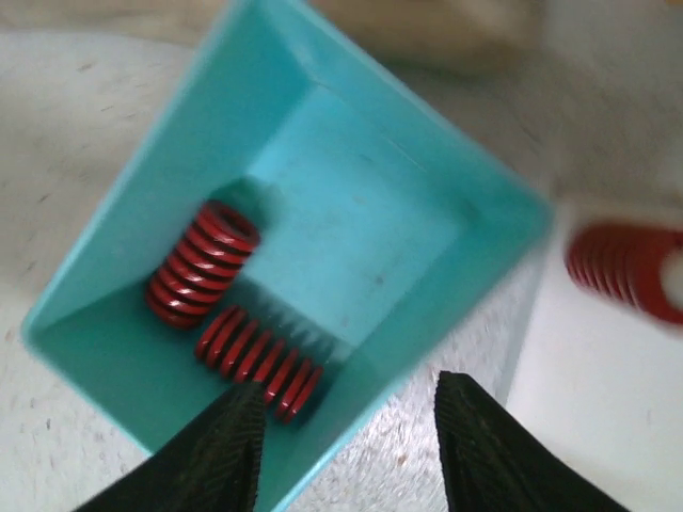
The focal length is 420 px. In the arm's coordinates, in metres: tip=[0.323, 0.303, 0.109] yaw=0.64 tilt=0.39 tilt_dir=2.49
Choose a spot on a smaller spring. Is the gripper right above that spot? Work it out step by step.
Smaller spring: pixel (615, 260)
Where the gripper would land: (368, 306)
Error right in the image ≈ 0.079 m
Error up in the image ≈ 0.027 m
Image right, in the arm's axes = (cos(yaw), sin(yaw)) = (cos(0.64), sin(0.64)) = (0.802, 0.597)
Image up, in the arm's axes = (-sin(yaw), cos(yaw)) = (-0.597, 0.802)
Move = error right * image right + error up * image up = 0.079 * (0.802, 0.597) + 0.027 * (-0.597, 0.802) = (0.047, 0.069) m
Target = tip + move = (0.323, 0.303) + (0.047, 0.069) = (0.370, 0.372) m
Distance to move = sqrt(0.047^2 + 0.069^2) = 0.083 m
Lined up (within 0.02 m)? 0.083 >= 0.02, so no
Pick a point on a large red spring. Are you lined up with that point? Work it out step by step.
Large red spring: pixel (245, 354)
Where the gripper would land: (368, 306)
Error right in the image ≈ -0.050 m
Error up in the image ≈ -0.017 m
Image right, in the arm's axes = (cos(yaw), sin(yaw)) = (cos(0.64), sin(0.64)) = (0.802, 0.597)
Image up, in the arm's axes = (-sin(yaw), cos(yaw)) = (-0.597, 0.802)
Move = error right * image right + error up * image up = -0.050 * (0.802, 0.597) + (-0.017) * (-0.597, 0.802) = (-0.030, -0.043) m
Target = tip + move = (0.323, 0.303) + (-0.030, -0.043) = (0.293, 0.260) m
Distance to move = sqrt((-0.030)^2 + (-0.043)^2) = 0.052 m
Lined up (within 0.02 m)? 0.052 >= 0.02, so no
